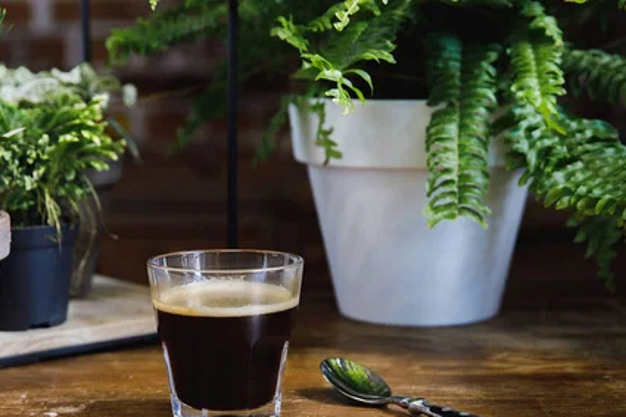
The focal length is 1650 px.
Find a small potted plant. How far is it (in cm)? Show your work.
Position in the image: (39, 192)
Edges: (30, 327), (41, 86)
Apparent span = sqrt((41 - 30)^2 + (327 - 86)^2) = 241 px
Physical span: about 16.6 cm
Depth = focal length * physical span / apparent span = 1650 * 16.6 / 241 = 113.7 cm
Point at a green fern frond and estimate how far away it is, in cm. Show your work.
Position in the image: (460, 128)
Edges: (457, 217), (460, 40)
Apparent span = sqrt((460 - 457)^2 + (217 - 40)^2) = 177 px
Physical span: about 11.9 cm
Depth = focal length * physical span / apparent span = 1650 * 11.9 / 177 = 110.9 cm
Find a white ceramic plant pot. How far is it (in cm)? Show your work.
Position in the image: (396, 221)
Edges: (302, 109), (479, 319)
Apparent span = sqrt((479 - 302)^2 + (319 - 109)^2) = 275 px
Physical span: about 20.0 cm
Depth = focal length * physical span / apparent span = 1650 * 20.0 / 275 = 120.0 cm
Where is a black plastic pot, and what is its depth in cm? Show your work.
Position in the image: (33, 280)
Edges: (13, 330), (53, 229)
Apparent span = sqrt((53 - 13)^2 + (330 - 229)^2) = 109 px
Physical span: about 7.4 cm
Depth = focal length * physical span / apparent span = 1650 * 7.4 / 109 = 112.0 cm
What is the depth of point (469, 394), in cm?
104.7
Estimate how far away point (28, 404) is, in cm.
102.7
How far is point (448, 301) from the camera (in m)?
1.219
